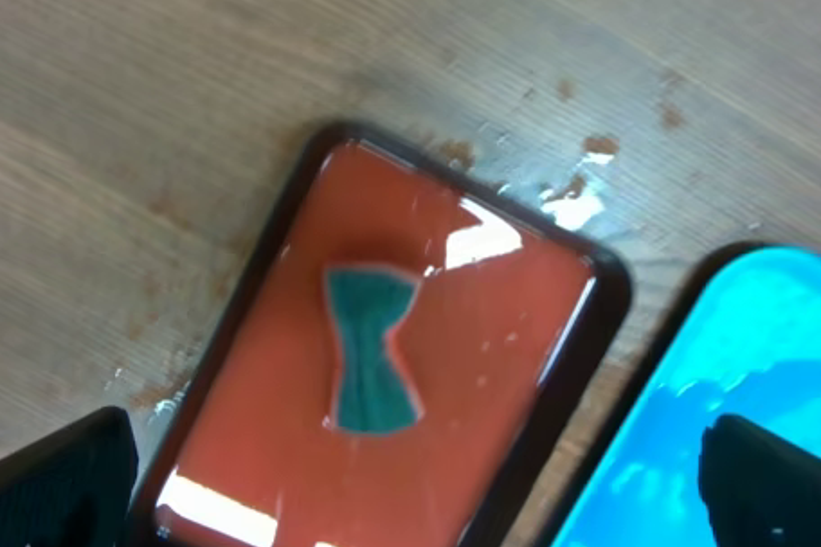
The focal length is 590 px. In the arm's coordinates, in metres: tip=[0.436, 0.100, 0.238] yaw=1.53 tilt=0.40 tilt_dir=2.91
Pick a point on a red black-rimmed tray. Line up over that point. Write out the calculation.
Red black-rimmed tray: pixel (382, 233)
Going straight down, the gripper lands at: (387, 271)
Error right in the image: about -0.003 m
Error up in the image: about 0.018 m
Image right, in the arm's axes = (cos(yaw), sin(yaw)) = (cos(1.53), sin(1.53)) = (0.041, 0.999)
Image up, in the arm's axes = (-sin(yaw), cos(yaw)) = (-0.999, 0.041)
Move = error right * image right + error up * image up = -0.003 * (0.041, 0.999) + 0.018 * (-0.999, 0.041) = (-0.018, -0.002) m
New position = tip + move = (0.436, 0.100) + (-0.018, -0.002) = (0.418, 0.098) m
Distance to move = sqrt((-0.018)^2 + (-0.002)^2) = 0.018 m
Lined up before moving (within 0.02 m)? 0.018 < 0.02, so yes
